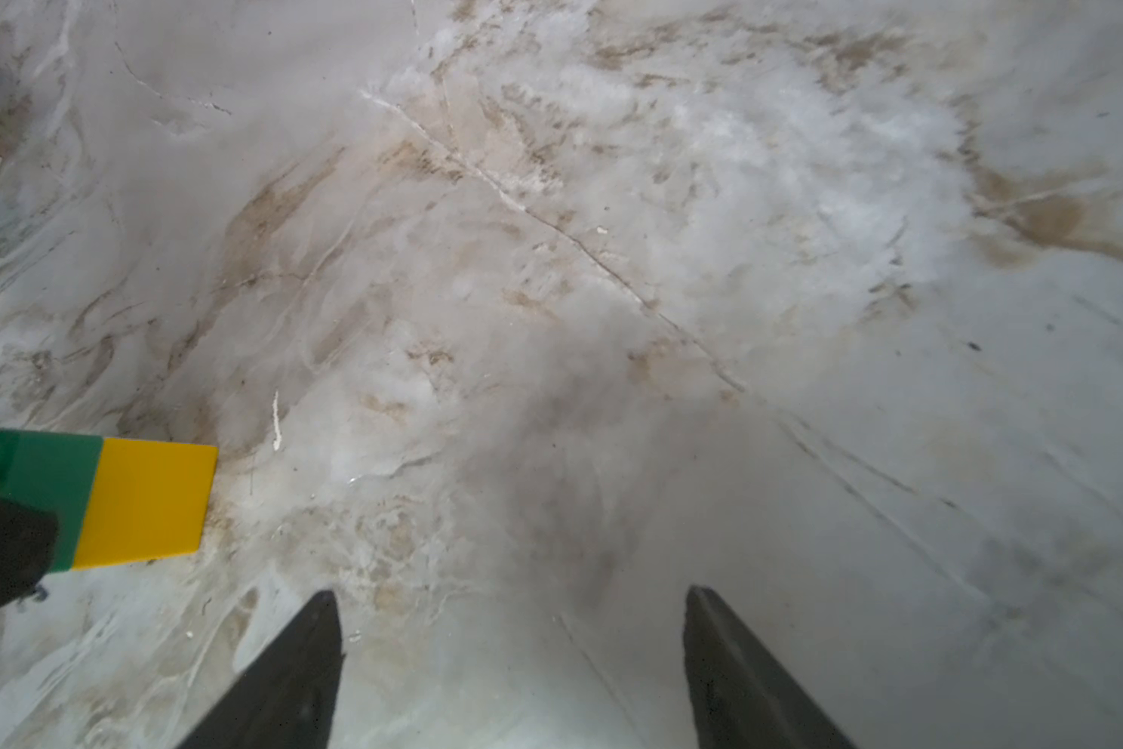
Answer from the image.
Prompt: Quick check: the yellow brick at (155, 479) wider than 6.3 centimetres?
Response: No.

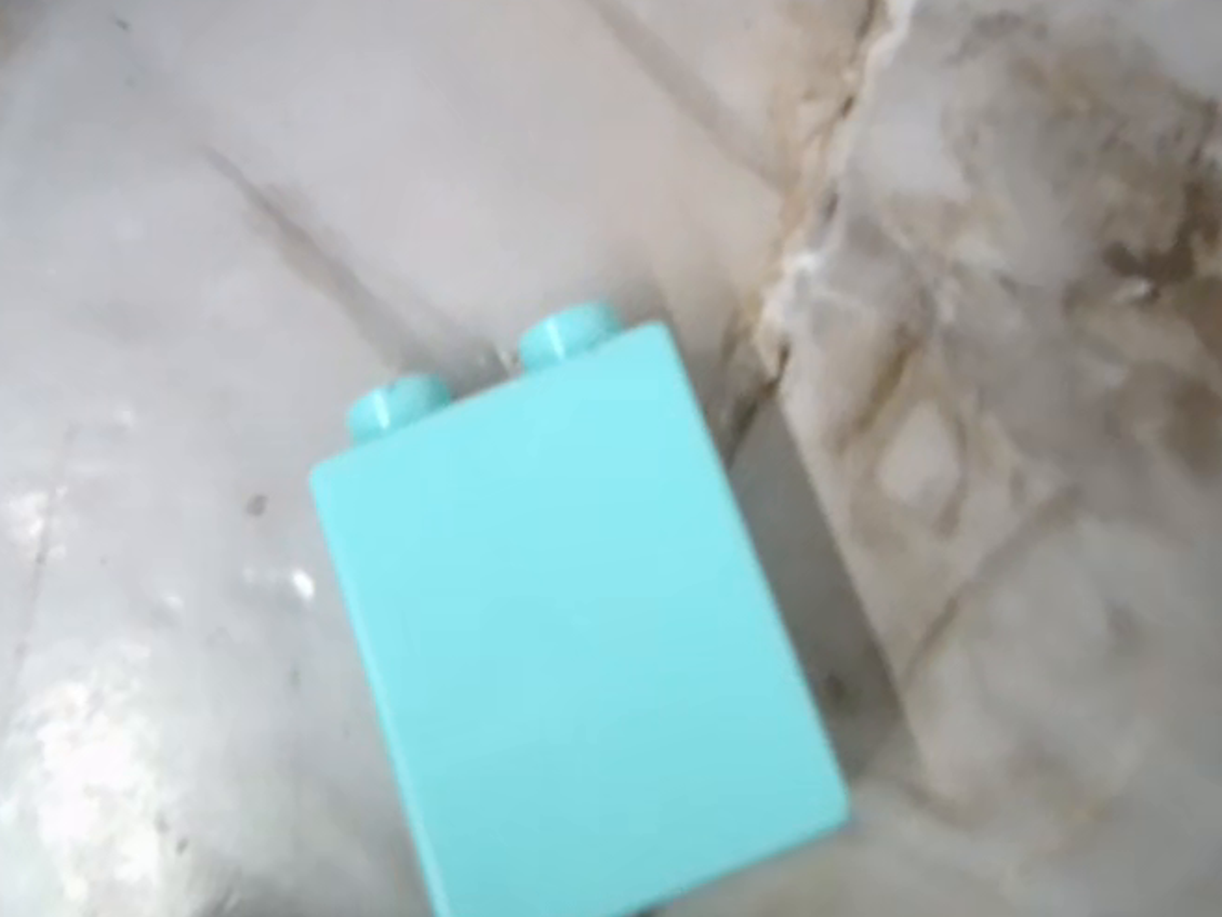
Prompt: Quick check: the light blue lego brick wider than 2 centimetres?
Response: Yes.

